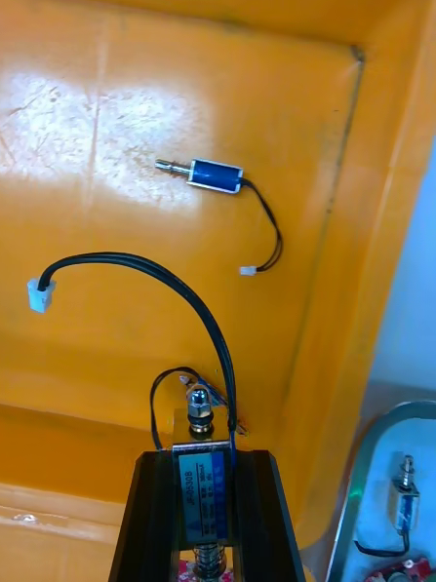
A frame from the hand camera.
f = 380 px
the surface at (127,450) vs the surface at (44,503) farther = The surface at (127,450)
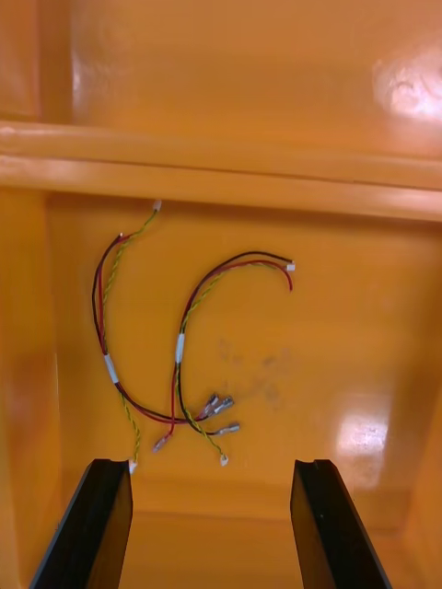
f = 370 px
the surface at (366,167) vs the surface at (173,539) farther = The surface at (173,539)
